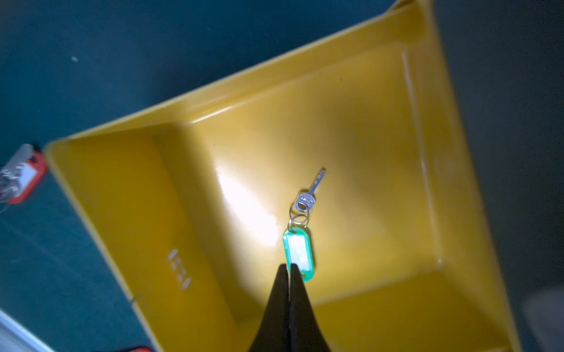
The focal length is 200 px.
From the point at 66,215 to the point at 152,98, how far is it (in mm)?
115

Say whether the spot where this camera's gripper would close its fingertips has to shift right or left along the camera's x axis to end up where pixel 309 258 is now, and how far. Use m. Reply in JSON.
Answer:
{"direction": "right", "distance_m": 0.023}

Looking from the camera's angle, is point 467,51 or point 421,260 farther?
point 421,260

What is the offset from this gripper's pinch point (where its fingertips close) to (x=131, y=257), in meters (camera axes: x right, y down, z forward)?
(-0.076, -0.010, 0.004)

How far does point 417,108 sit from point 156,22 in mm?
192

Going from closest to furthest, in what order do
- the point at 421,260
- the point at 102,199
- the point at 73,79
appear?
1. the point at 102,199
2. the point at 73,79
3. the point at 421,260

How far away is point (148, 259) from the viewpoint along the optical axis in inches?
4.26

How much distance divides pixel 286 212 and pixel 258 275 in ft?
0.194

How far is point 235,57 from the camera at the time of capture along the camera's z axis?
0.139 meters

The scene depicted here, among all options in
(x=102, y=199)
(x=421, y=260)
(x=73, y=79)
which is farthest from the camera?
(x=421, y=260)

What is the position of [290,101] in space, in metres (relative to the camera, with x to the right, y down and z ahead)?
(0.007, -0.047, 0.144)

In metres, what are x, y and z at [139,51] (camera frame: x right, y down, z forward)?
(-0.098, -0.077, 0.136)

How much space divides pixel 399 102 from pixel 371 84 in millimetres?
25

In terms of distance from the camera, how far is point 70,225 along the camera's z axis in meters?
0.160

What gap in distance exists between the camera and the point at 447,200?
15.1cm

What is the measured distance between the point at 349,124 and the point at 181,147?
12.6 centimetres

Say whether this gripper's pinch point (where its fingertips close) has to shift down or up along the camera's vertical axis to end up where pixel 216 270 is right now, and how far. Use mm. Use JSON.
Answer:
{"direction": "down", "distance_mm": 28}

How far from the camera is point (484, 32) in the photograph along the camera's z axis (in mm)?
138

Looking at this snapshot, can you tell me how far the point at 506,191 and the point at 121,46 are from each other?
1.022 feet

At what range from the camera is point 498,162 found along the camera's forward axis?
0.157 meters

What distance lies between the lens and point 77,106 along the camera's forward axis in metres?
0.142

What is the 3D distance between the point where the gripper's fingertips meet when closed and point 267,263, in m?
0.078

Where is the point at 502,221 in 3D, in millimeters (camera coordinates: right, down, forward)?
(188, 40, 167)

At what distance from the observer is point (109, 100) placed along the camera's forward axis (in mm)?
142

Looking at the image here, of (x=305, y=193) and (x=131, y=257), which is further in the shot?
(x=305, y=193)

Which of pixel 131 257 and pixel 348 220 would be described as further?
pixel 348 220

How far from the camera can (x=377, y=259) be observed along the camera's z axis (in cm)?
16.9
